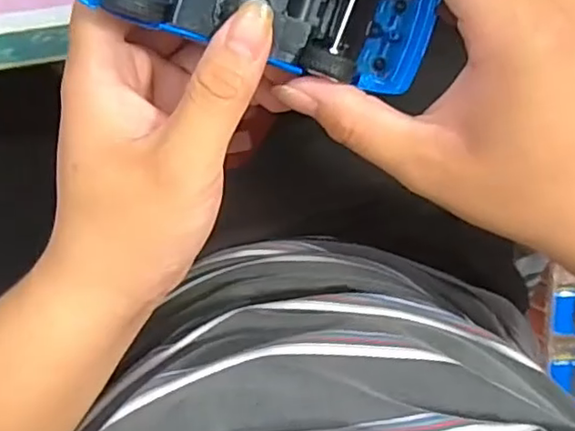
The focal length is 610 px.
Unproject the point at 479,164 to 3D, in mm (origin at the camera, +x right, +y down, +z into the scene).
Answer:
(65, -18, 214)

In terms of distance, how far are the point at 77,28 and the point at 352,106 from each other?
0.345 feet

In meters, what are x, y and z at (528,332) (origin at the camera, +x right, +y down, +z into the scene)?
(0.171, 0.083, 0.457)

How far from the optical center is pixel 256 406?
27.0cm

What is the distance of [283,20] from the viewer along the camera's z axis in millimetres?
216

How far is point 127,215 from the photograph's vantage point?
8.26 inches

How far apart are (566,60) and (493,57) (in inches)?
0.85

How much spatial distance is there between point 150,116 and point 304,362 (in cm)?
12.9

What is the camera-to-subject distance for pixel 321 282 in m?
0.356

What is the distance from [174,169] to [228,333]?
12.9cm

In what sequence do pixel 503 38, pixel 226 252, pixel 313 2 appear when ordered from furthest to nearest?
pixel 226 252, pixel 313 2, pixel 503 38

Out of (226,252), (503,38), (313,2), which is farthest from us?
(226,252)

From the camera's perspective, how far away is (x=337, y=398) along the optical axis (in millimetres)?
266

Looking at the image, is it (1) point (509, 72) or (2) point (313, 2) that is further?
(2) point (313, 2)

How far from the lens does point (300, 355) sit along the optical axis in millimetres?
280

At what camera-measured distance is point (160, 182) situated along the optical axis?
0.676ft

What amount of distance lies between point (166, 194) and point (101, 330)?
67 mm

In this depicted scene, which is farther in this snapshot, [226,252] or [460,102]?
[226,252]

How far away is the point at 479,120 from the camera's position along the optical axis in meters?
0.206

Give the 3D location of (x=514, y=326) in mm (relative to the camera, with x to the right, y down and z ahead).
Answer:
(161, 79, 454)

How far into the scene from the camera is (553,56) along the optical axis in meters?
0.192

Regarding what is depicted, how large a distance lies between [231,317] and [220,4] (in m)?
0.168
